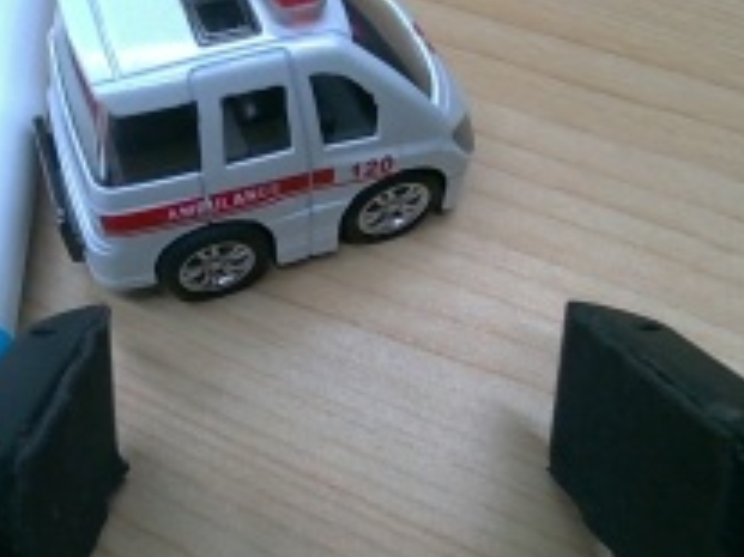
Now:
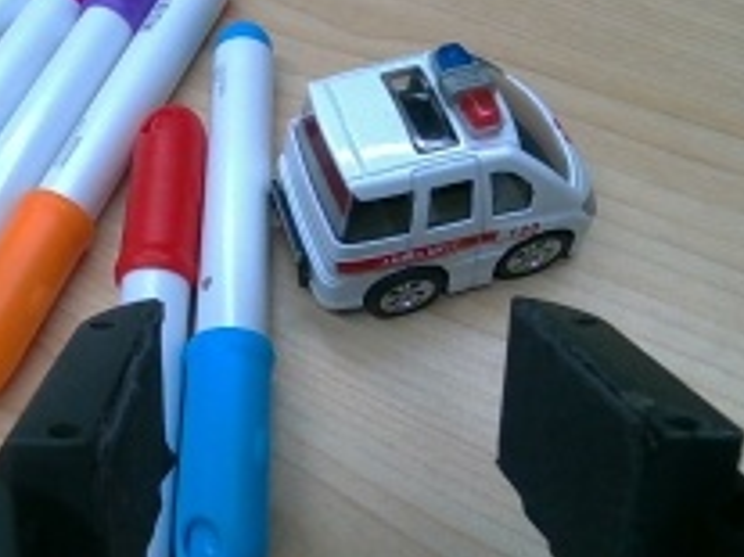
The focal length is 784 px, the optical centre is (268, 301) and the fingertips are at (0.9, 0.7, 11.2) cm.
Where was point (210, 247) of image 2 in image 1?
out of view
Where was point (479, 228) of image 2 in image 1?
[306, 162]
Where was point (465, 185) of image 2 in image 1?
[274, 94]
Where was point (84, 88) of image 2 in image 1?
out of view
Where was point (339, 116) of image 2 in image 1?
[90, 0]
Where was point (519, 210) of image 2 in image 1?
[361, 137]
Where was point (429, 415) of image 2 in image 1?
[249, 434]
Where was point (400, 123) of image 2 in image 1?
[177, 6]
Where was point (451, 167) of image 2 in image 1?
[248, 64]
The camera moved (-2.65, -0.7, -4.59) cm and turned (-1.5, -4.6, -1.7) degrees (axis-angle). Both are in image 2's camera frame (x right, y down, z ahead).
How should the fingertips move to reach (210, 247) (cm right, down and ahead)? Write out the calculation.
Match in image 1: out of view, so can't triangulate
Depth by eye ≈ 16.2 cm
Right of the camera = (x - centre x) · depth / focal length = (210 - 268) · 16.2 / 784 = -1.2 cm
Down from the camera = (y - centre y) · depth / focal length = (247 - 301) · 16.2 / 784 = -1.1 cm
From the fingertips = (right, down, depth) - fingertips = (-1.2, -1.1, 16.2) - (0.9, 0.7, 11.2) = (-2.1, -1.8, 5.0) cm
Would the fingertips close on that exact spot? no
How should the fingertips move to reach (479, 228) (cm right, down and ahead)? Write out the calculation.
Match in image 1: (306, 162)
Lens distortion: small
Without the rotation = (306, 162) rotated by (1.5, 4.6, 1.7) degrees = (374, 142)
Parallax in x = 374 - 479 = -105 px
Pixels from centre = 374 - 268 = 106 px
Depth = (focal length · move right - pixels from centre · move ahead) / parallax = (784 · (-2.65) - 106 · (-4.59)) / (-105) = (-2077.6 - (-486.54)) / (-105) = -1591.06 / (-105) = 15.2 cm
Right of the camera = (x - centre x) · depth / focal length = (479 - 268) · 15.2 / 784 = 4.1 cm
Down from the camera = (y - centre y) · depth / focal length = (228 - 301) · 15.2 / 784 = -1.4 cm
From the fingertips = (right, down, depth) - fingertips = (4.1, -1.4, 15.2) - (0.9, 0.7, 11.2) = (3.2, -2.1, 4.0) cm
Would the fingertips close on that exact spot? no
